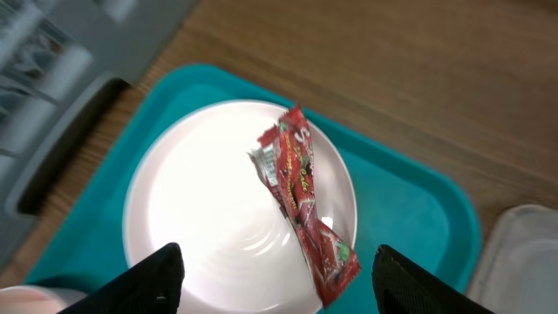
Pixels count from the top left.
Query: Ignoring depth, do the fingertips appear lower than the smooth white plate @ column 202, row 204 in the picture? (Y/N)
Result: Y.
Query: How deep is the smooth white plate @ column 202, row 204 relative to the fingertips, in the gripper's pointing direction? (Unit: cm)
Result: Estimated 13.1 cm.
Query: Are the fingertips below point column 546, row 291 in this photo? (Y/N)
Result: N.
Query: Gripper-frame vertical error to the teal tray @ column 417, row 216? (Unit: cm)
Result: In the gripper's own frame, the vertical correction needed to align with the teal tray @ column 417, row 216 is 6.6 cm down.
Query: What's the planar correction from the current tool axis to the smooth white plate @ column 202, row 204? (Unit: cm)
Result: The gripper should go 6.4 cm to the left and 6.7 cm down.
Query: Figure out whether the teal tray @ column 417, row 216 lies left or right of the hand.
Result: Should be right.
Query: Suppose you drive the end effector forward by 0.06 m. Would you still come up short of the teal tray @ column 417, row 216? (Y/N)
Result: Y.
